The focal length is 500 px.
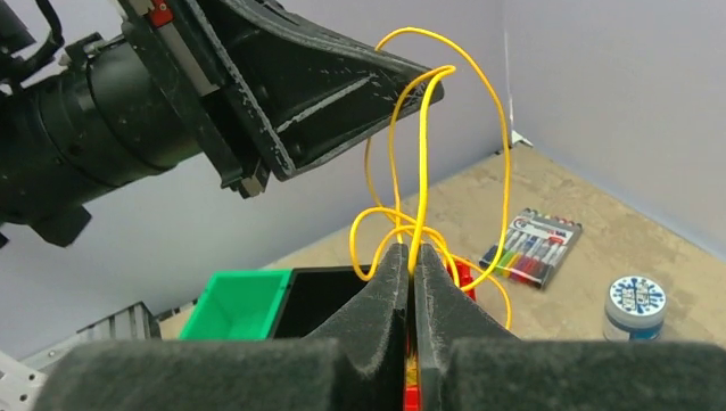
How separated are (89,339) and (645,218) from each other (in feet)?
2.815

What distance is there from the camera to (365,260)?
2.577 feet

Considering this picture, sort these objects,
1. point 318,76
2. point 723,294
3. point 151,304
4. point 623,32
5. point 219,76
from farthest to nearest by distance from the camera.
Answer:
point 151,304 → point 623,32 → point 723,294 → point 318,76 → point 219,76

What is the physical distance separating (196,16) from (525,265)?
0.583 metres

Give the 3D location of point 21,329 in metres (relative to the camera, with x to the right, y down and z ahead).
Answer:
(-0.494, 0.180, 0.771)

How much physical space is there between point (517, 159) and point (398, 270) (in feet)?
2.728

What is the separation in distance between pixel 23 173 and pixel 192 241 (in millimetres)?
603

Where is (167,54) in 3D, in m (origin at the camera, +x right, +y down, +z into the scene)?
(-0.072, -0.056, 0.191)

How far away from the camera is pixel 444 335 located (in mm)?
78

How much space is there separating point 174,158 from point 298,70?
0.069m

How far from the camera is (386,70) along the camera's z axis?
0.221 meters

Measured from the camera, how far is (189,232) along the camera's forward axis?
0.804 meters

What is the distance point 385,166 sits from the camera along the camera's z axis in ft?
2.924

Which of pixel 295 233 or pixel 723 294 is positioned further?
pixel 295 233

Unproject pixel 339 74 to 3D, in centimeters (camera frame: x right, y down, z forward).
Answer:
(-1.0, -5.8, 22.1)

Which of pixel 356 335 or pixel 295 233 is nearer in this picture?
pixel 356 335

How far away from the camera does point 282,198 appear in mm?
841

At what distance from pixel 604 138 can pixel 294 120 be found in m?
0.657

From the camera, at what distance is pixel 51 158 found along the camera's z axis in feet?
0.732

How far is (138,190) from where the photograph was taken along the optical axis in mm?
740

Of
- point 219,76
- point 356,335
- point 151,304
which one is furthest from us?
point 151,304

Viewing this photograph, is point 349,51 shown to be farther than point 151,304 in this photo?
No

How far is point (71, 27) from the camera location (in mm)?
610
